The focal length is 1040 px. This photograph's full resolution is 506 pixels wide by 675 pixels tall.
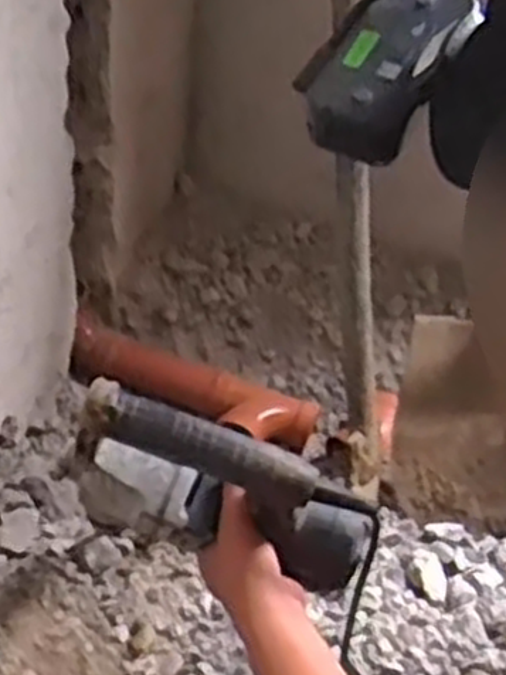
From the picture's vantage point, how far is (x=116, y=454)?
0.778 meters

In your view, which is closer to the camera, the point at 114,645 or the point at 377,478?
the point at 114,645

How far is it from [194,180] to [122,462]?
0.727m

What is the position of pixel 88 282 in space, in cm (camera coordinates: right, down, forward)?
(-20.2, -6.6, 126.3)

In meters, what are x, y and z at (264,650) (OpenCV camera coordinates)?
(0.008, 0.214, 0.702)

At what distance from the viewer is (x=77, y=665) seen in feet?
3.205

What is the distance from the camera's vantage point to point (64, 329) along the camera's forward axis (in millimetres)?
1159

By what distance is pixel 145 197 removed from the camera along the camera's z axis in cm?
129.7

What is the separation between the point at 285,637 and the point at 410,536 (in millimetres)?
434

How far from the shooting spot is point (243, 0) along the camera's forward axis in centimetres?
132.3

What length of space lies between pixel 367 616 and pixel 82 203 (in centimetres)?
56.5

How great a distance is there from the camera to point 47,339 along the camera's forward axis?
44.27 inches

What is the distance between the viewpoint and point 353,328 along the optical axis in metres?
1.064

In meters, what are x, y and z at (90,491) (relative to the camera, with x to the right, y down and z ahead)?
(-0.135, 0.127, 0.843)

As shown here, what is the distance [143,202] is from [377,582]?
550 millimetres

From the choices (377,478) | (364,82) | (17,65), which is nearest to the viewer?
(364,82)

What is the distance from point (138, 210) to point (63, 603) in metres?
0.492

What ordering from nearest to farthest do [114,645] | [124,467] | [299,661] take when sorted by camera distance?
1. [299,661]
2. [124,467]
3. [114,645]

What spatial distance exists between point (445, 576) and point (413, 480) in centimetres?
12.7

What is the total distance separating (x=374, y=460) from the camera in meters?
1.106

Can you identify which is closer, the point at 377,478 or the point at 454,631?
the point at 454,631

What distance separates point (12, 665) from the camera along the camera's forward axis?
3.164ft

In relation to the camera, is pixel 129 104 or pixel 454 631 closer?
pixel 454 631
